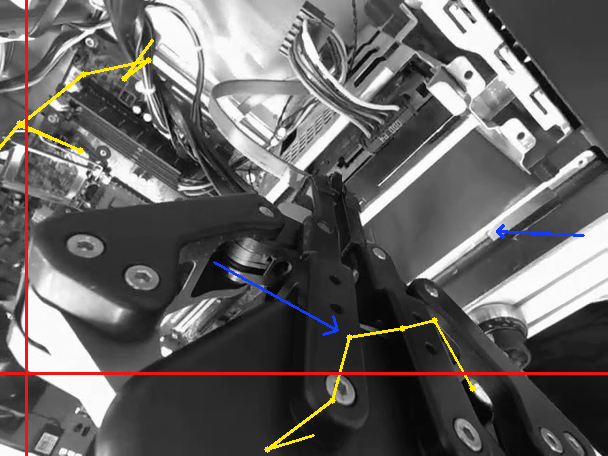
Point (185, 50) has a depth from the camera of 0.28 m.
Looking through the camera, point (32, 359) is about 0.07 m away.
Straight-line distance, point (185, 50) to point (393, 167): 0.20 m.
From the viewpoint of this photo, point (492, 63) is 0.13 m away.
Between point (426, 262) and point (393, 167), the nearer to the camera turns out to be point (393, 167).
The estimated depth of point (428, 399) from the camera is 0.07 m.
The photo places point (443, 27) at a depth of 0.13 m.
